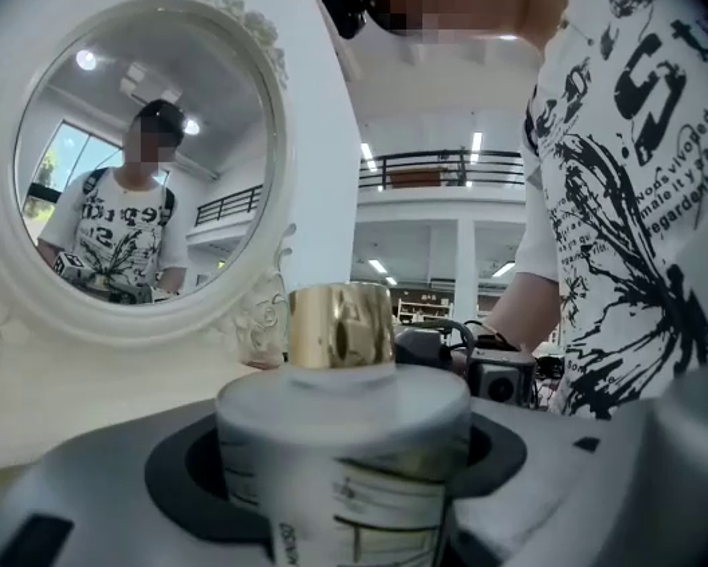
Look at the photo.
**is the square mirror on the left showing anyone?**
The mirror is actually oval, not square, and yes, it shows a person.

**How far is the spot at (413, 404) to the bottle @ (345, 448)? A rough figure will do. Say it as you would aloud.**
Three centimetres.

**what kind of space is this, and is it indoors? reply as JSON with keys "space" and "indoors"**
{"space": "large white room with an upper level behind a railing", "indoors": true}

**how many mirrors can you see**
There is one mirror, on the left.

